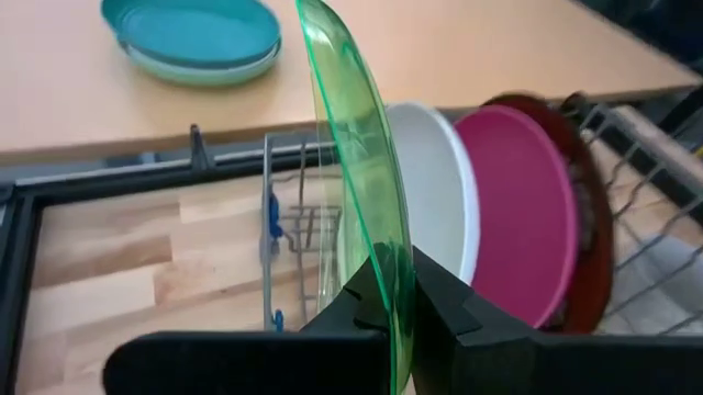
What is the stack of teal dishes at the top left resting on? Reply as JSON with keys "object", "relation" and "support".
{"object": "stack of teal dishes", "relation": "on", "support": "light wooden surface"}
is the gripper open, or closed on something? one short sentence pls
The gripper is closed on a translucent green dish.
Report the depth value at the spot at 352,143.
Maybe 8.9 centimeters.
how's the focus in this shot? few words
Slightly soft, background a bit blurry
